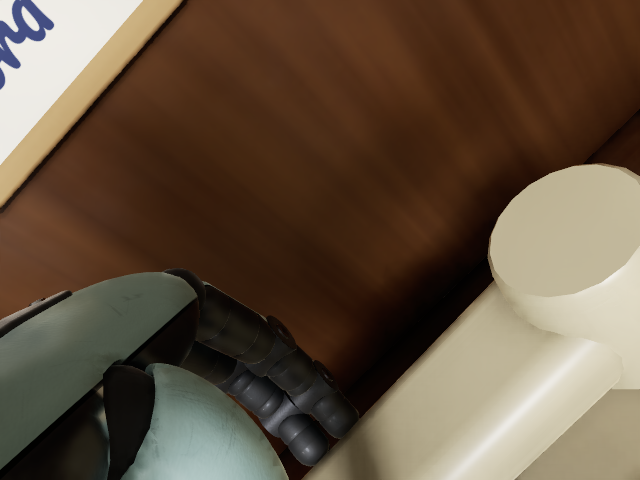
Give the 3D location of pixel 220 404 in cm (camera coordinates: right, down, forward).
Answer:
(-1.6, 2.6, 7.9)

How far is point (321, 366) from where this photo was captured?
159 millimetres

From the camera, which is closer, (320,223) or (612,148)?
(320,223)

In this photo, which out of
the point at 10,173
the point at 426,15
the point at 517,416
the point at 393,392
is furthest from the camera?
the point at 426,15

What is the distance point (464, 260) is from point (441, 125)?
0.280 feet

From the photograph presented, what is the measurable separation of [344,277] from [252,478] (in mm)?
195

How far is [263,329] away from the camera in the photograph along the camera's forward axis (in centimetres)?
13.9

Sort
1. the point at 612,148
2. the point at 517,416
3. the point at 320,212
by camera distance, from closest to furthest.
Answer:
1. the point at 517,416
2. the point at 320,212
3. the point at 612,148

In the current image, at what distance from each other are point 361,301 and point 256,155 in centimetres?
10.6

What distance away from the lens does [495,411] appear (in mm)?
120

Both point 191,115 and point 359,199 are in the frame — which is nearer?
point 191,115

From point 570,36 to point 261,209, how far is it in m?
0.176

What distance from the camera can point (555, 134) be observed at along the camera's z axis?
27.1 centimetres

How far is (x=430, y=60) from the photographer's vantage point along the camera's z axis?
23.0cm

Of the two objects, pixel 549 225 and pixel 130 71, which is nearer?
pixel 549 225

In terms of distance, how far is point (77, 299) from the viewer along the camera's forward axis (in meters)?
0.086

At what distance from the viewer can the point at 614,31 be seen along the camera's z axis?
254 mm

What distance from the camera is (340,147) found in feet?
0.770

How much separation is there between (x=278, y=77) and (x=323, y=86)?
0.021 metres

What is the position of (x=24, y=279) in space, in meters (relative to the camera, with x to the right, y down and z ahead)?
(-0.128, 0.017, 0.215)

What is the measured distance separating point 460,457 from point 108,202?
0.169m

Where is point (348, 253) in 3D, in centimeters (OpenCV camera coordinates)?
(1.5, 0.7, 26.3)

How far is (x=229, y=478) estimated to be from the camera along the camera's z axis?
0.073m
